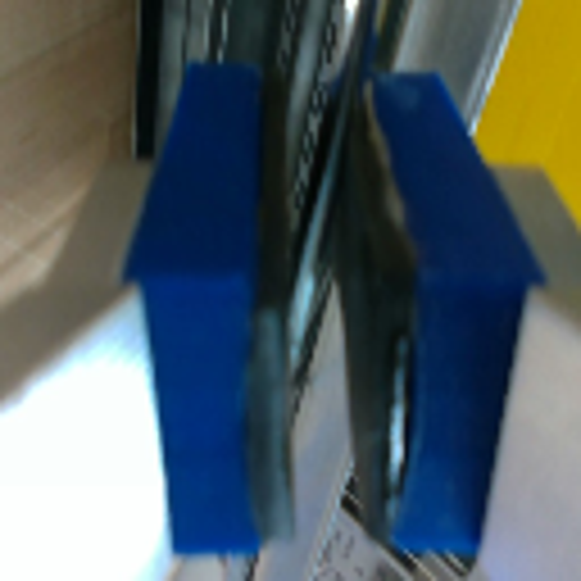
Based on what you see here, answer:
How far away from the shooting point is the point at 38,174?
0.209 meters

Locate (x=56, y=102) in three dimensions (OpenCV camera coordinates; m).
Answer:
(-0.085, -0.051, 0.206)

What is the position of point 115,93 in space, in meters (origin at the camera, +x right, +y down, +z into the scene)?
(-0.071, -0.059, 0.227)

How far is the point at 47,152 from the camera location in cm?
20.9

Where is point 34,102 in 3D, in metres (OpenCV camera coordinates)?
(-0.090, -0.049, 0.197)

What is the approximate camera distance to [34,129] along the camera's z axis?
201 millimetres

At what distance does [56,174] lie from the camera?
21.6 centimetres

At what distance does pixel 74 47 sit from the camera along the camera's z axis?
0.673ft

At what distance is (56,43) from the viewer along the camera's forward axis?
0.197 m

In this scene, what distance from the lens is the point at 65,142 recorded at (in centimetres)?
21.5

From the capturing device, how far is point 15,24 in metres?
0.181

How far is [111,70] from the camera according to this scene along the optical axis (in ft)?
0.731
